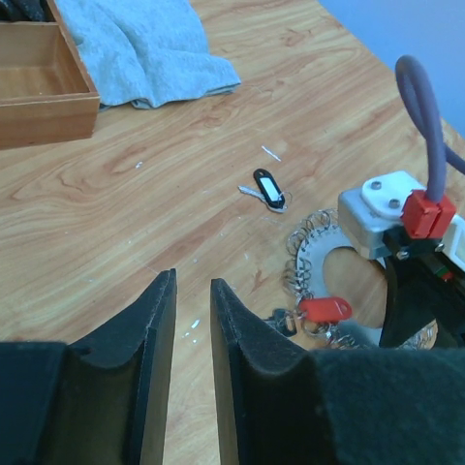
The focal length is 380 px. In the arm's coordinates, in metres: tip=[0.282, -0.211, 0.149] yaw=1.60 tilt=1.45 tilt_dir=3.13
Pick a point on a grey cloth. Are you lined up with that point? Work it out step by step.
Grey cloth: at (142, 48)
Going straight down, the gripper lands at: (127, 364)
Offset right in the image ≈ -0.027 m (as if seen from straight overhead; perspective puts the point's pixel right of the landing spot)
Offset up in the image ≈ 0.300 m
Image right, in the arm's axes = (cos(yaw), sin(yaw)) = (cos(1.60), sin(1.60)) = (-0.029, 1.000)
Image up, in the arm's axes = (-sin(yaw), cos(yaw)) = (-1.000, -0.029)
Move = offset right × image right + offset up × image up = -0.027 × (-0.029, 1.000) + 0.300 × (-1.000, -0.029) = (-0.299, -0.036) m
Target = tip + move = (0.282, -0.211) + (-0.299, -0.036) = (-0.017, -0.247) m
Distance to move = √((-0.299)² + (-0.036)²) = 0.301 m
Lined up (within 0.02 m)? 0.301 ≥ 0.02, so no
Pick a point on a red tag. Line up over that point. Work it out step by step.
Red tag: at (332, 309)
Going straight down, the gripper lands at: (127, 364)
Offset right in the image ≈ 0.170 m
Offset up in the image ≈ 0.060 m
Image right, in the arm's axes = (cos(yaw), sin(yaw)) = (cos(1.60), sin(1.60)) = (-0.029, 1.000)
Image up, in the arm's axes = (-sin(yaw), cos(yaw)) = (-1.000, -0.029)
Move = offset right × image right + offset up × image up = 0.170 × (-0.029, 1.000) + 0.060 × (-1.000, -0.029) = (-0.065, 0.168) m
Target = tip + move = (0.282, -0.211) + (-0.065, 0.168) = (0.217, -0.043) m
Distance to move = √((-0.065)² + 0.168²) = 0.180 m
Lined up already (within 0.02 m)? 0.180 ≥ 0.02, so no
